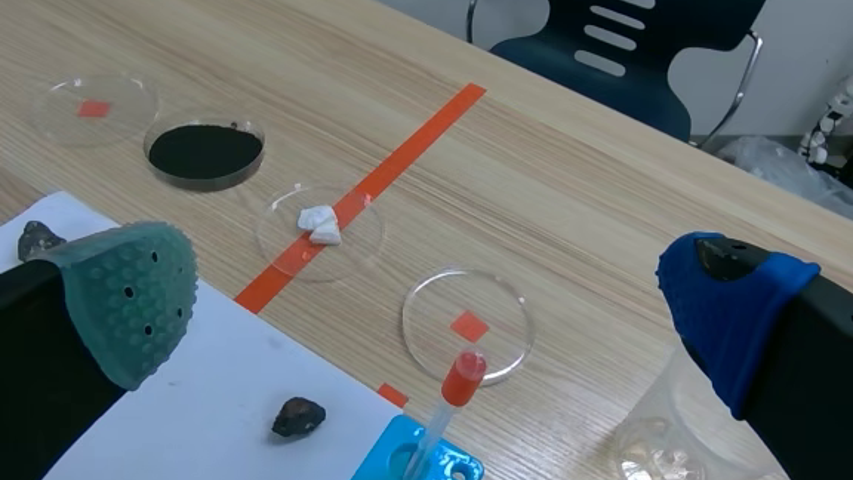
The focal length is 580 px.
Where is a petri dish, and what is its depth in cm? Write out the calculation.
Location: (459, 308)
Opposite edges: (403, 326), (533, 326)
Apparent size = 533 − 403 = 130 px
Real size ≈ 9.1 cm
Depth = focal length × real size / apparent size = 580 × 9.1 / 130 = 40.6 cm
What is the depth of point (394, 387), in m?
0.363
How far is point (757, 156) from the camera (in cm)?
170.0
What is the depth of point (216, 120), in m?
0.485
